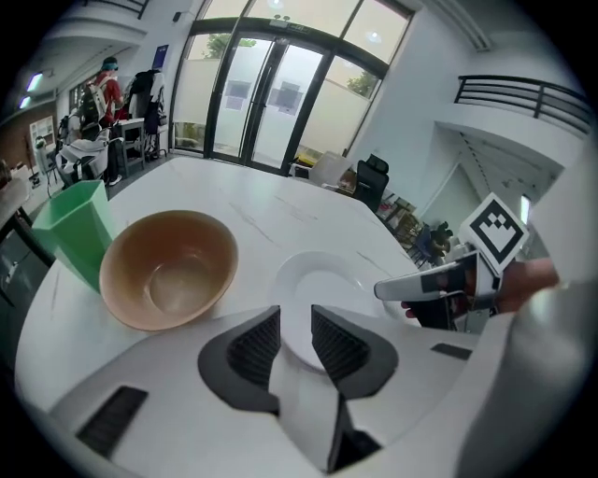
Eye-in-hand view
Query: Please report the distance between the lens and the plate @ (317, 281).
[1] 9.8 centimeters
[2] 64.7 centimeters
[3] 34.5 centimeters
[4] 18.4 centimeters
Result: [4]
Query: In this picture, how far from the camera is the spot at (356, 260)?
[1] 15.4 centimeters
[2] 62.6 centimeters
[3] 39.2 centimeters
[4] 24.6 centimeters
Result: [4]
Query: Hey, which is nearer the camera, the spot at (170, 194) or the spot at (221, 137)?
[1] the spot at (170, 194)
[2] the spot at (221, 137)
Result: [1]
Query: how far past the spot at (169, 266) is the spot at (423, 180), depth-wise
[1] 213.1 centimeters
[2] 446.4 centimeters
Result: [1]
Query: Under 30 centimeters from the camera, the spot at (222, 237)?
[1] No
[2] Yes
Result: [2]
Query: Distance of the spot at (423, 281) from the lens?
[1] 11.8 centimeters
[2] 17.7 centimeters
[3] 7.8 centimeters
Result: [1]
